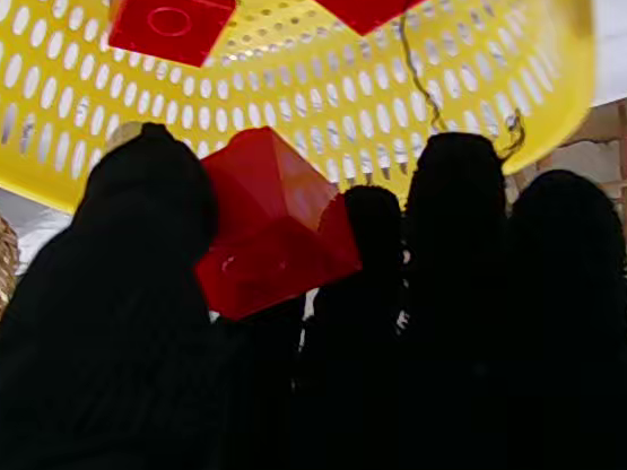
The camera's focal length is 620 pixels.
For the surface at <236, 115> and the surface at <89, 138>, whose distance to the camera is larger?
surface at <236, 115>
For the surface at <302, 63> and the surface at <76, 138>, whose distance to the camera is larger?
surface at <302, 63>
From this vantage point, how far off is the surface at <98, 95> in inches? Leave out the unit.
8.2
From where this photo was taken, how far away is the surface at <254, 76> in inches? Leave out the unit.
9.4
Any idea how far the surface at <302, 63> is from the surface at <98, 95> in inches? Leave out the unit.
3.0
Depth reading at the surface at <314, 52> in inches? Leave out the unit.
9.1
